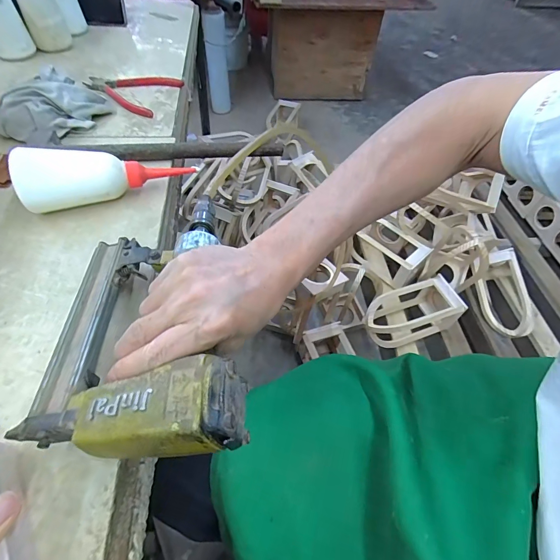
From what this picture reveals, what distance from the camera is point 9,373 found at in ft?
0.870

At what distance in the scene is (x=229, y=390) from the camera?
7.64 inches

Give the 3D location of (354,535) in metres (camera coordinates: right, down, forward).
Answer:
(0.066, 0.224, 0.293)

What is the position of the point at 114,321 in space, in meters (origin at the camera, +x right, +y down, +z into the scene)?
(-0.151, 0.038, 0.305)

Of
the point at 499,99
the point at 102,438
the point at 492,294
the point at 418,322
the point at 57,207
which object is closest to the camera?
the point at 102,438

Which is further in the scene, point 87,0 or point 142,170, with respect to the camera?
point 87,0

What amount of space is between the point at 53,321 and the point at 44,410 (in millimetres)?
100

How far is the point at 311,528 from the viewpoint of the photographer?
0.291 metres

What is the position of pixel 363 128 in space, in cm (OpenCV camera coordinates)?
(48.4, -87.6, 193.5)

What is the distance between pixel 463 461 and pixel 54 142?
0.564 m

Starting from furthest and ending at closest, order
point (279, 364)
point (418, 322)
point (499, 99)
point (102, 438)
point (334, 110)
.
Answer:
point (334, 110) > point (279, 364) > point (418, 322) > point (499, 99) > point (102, 438)

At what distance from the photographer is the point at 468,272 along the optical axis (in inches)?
44.11

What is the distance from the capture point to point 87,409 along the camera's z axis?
197 mm

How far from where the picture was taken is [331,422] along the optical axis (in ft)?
1.096

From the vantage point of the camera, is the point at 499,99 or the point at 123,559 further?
the point at 499,99

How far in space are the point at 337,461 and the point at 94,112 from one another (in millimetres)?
550

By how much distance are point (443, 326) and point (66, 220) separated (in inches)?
38.18

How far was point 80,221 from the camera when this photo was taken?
365 mm

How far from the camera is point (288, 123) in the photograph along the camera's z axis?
178.7 cm

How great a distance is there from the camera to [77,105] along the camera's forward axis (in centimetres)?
46.3

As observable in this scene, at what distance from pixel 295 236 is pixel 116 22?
0.786 meters

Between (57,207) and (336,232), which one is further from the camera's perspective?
(57,207)

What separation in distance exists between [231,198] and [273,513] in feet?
2.896
